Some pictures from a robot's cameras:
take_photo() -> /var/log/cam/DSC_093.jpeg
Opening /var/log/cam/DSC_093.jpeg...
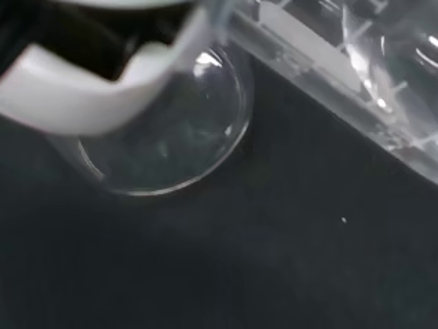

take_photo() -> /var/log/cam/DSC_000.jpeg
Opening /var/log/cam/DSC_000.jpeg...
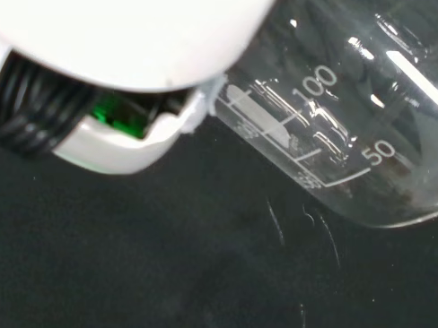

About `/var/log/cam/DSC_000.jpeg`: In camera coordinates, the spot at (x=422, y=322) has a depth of 345 mm.
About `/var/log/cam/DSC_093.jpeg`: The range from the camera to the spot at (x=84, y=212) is 250 mm.
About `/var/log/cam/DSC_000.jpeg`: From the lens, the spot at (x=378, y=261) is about 331 mm away.
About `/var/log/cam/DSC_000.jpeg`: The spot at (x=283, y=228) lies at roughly 303 mm from the camera.
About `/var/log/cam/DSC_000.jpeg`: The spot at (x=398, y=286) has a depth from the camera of 338 mm.
